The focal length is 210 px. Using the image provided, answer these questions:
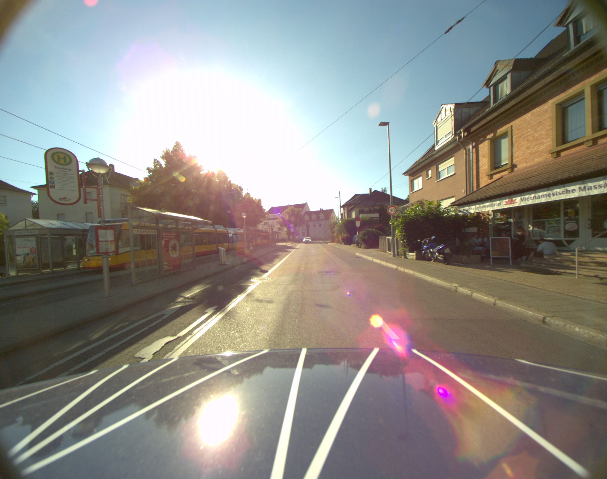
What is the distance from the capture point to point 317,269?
11037mm

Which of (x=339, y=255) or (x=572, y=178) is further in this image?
(x=339, y=255)

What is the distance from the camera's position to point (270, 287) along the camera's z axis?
24.0ft

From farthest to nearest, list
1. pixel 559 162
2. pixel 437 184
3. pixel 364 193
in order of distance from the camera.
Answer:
pixel 364 193 > pixel 437 184 > pixel 559 162

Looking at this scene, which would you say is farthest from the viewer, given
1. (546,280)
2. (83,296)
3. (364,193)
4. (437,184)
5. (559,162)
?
(364,193)

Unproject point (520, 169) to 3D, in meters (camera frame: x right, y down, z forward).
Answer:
(10.15, -3.39, 10.02)

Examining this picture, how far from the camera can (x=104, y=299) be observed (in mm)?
5671

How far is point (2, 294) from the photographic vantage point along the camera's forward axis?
8050 mm

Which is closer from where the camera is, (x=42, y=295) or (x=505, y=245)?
(x=42, y=295)

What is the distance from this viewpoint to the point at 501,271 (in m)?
8.27

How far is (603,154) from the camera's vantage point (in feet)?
22.6

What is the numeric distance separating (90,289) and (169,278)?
2.68 metres

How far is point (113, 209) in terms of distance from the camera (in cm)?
3019

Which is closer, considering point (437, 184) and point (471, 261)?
point (471, 261)

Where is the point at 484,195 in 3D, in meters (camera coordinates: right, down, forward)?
(8.86, -2.26, 10.50)

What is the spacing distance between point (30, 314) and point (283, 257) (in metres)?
13.8

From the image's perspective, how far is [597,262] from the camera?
21.2ft

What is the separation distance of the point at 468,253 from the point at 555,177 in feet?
12.8

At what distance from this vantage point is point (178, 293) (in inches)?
278

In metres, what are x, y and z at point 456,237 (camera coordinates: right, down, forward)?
(9.09, -0.24, 12.76)

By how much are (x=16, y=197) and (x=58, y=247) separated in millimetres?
36604

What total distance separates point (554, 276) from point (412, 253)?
20.6 ft

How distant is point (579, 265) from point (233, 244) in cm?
2938
